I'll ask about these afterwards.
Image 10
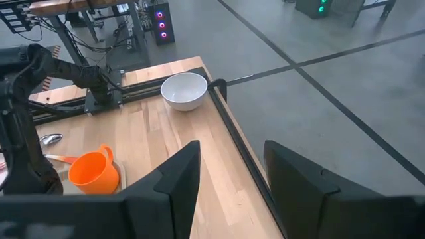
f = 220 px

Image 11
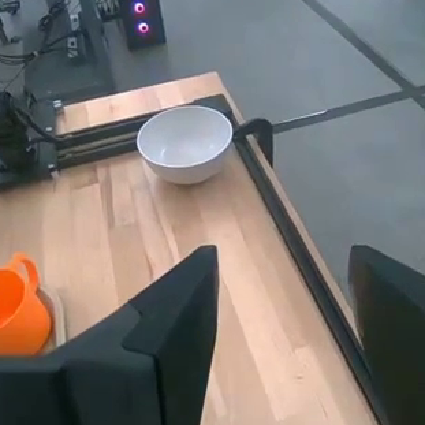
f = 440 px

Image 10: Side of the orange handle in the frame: left.
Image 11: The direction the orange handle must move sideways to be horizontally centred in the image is right.
